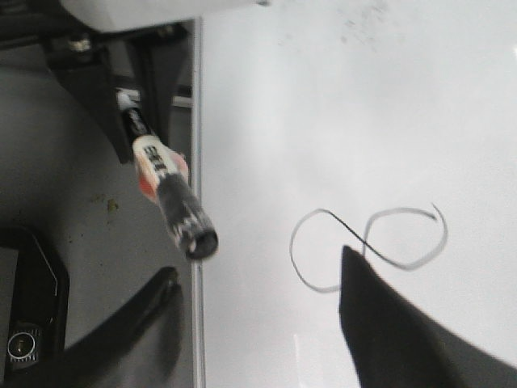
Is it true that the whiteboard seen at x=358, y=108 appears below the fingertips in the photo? no
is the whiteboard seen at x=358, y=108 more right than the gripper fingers yes
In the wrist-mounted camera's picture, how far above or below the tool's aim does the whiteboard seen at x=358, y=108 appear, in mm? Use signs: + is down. -3
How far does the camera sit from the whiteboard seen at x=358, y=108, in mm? 395
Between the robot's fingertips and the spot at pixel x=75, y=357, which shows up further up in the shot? the robot's fingertips
